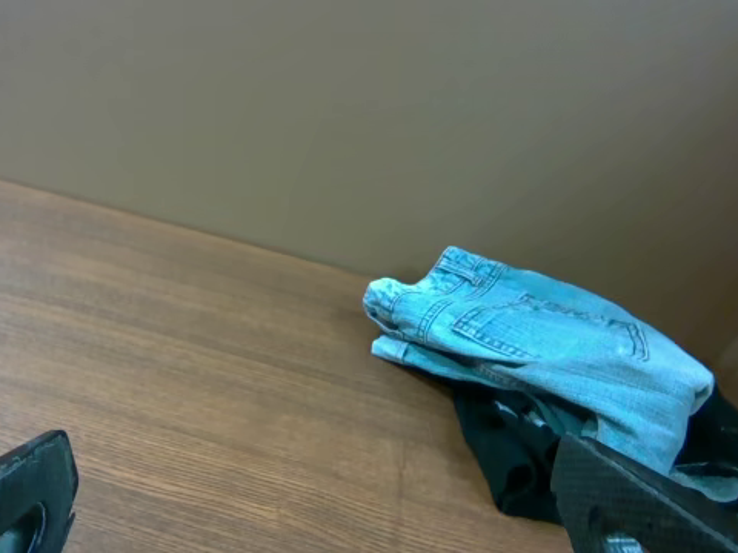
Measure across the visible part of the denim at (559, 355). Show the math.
Physical size ≈ 26.3 cm
Edge pixels: (378, 280), (694, 411)
Size in the image = sqrt((694 - 378)^2 + (411 - 280)^2) = 342 px
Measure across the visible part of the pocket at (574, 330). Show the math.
Physical size ≈ 15.3 cm
Edge pixels: (457, 322), (643, 335)
Size in the image = sqrt((643 - 457)^2 + (335 - 322)^2) = 186 px
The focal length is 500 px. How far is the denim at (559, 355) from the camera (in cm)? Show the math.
Depth = focal length * physical size / size in the image = 500 * 26.3 / 342 = 38.5 cm
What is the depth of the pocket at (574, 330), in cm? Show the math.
Depth = focal length * physical size / size in the image = 500 * 15.3 / 186 = 41.1 cm
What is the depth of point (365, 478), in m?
0.34
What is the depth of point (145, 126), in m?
0.58
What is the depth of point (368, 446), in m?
0.37
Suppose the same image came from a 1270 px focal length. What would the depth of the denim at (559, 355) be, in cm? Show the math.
Depth = focal length * physical size / size in the image = 1270 * 26.3 / 342 = 97.7 cm
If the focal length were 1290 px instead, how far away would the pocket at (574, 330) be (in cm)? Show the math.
Depth = focal length * physical size / size in the image = 1290 * 15.3 / 186 = 106.1 cm
